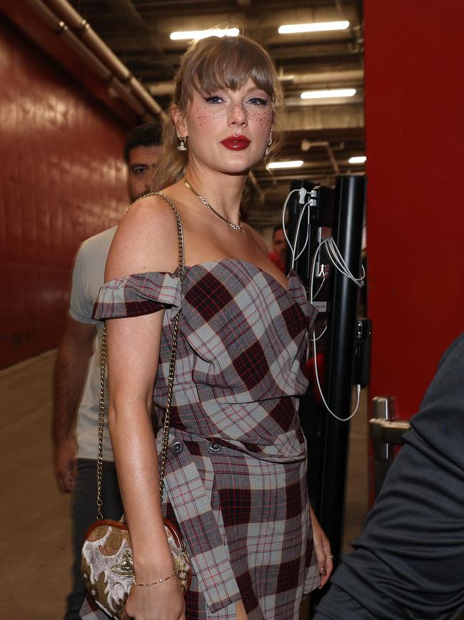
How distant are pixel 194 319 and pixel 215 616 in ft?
1.75

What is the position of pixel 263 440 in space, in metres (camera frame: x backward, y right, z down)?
(-1.36, 0.06, 0.25)

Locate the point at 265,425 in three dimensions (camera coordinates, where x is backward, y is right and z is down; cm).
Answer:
(-136, 7, 22)

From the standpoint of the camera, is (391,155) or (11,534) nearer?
(391,155)

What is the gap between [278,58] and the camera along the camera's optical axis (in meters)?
12.1

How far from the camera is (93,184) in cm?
1160

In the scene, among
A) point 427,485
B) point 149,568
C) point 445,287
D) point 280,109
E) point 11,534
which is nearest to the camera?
point 427,485

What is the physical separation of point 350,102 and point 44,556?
11842 mm

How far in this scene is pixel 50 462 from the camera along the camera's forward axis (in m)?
5.68

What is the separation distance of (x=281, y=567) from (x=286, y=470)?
19 centimetres

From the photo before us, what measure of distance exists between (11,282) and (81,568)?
303 inches

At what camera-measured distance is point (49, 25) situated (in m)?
8.78

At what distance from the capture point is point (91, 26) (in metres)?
10.6

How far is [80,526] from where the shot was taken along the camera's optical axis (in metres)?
2.05

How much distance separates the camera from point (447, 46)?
4.48ft

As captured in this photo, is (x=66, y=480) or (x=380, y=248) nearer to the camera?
(x=380, y=248)

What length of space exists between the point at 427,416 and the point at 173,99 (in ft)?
4.18

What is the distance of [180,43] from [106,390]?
1006 centimetres

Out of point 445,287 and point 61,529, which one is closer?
point 445,287

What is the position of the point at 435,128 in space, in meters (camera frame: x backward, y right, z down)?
(-1.39, 0.40, -0.36)

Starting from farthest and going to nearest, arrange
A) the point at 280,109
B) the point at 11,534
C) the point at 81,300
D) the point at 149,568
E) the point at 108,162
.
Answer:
the point at 108,162, the point at 11,534, the point at 81,300, the point at 280,109, the point at 149,568

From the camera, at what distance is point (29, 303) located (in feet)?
30.1

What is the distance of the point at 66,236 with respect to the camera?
1047 centimetres
